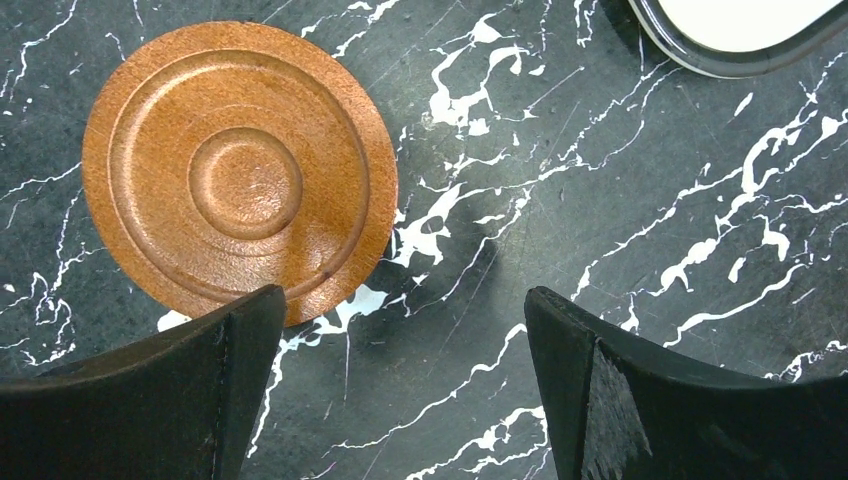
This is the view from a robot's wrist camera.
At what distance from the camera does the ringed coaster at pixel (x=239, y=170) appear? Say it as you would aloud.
six inches
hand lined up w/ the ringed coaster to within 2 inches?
nope
